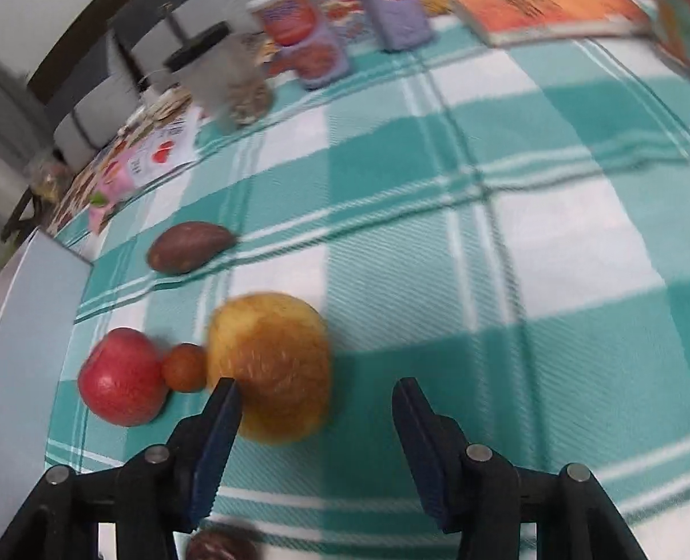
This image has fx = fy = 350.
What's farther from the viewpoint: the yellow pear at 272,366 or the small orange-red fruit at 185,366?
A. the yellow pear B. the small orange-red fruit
B. the small orange-red fruit
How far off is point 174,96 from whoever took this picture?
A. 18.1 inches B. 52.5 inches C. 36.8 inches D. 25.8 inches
C. 36.8 inches
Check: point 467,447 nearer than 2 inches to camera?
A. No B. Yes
A. No
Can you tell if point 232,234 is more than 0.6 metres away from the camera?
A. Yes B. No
B. No
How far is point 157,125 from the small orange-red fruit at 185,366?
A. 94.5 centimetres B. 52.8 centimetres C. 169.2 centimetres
A. 94.5 centimetres
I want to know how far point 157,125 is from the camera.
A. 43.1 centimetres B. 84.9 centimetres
B. 84.9 centimetres
